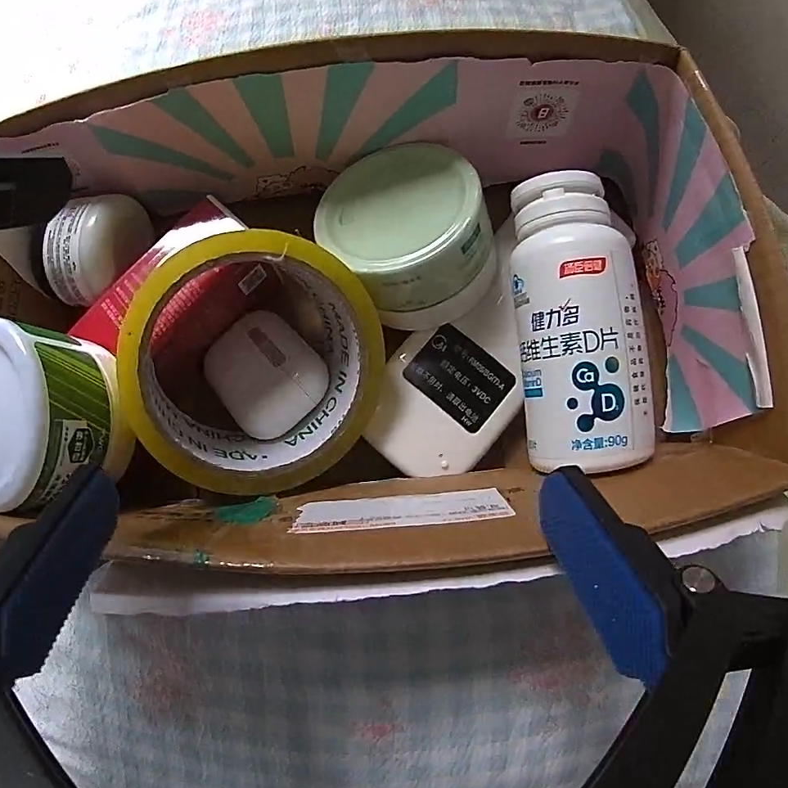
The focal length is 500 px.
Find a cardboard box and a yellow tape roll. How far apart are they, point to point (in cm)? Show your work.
Cardboard box: at (407, 527), depth ~ 12.3 cm
Yellow tape roll: at (243, 359), depth ~ 19.8 cm
Gap in the image plane ~ 6.7 cm
Depth gap = 19.8 - 12.3 = 7.5 cm
Straight-line distance = sqrt(gap in the image plane**2 + depth gap**2) = sqrt(6.7**2 + 7.5**2) = 10.1 cm
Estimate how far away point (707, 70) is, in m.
0.380
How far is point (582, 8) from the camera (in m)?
0.259
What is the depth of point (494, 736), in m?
0.151
